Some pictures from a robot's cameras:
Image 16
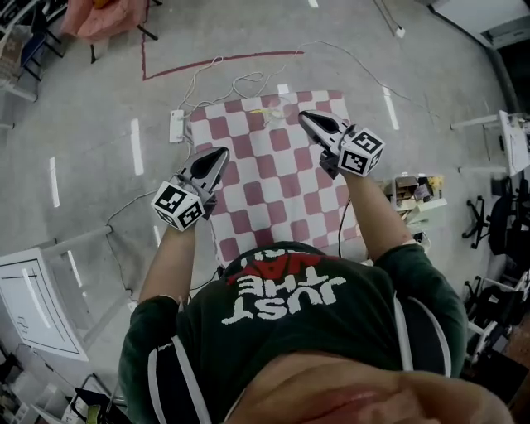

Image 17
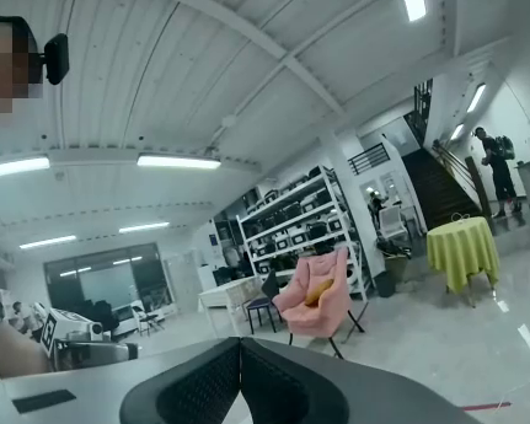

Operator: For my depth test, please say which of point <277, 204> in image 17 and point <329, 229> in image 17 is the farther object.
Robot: point <277, 204> in image 17
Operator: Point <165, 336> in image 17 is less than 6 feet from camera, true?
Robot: no
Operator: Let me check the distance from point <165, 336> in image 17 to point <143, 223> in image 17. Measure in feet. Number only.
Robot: 9
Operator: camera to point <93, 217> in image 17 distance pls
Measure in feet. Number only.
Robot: 9
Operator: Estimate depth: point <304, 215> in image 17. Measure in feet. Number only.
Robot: 9
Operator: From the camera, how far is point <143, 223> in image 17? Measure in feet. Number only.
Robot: 13
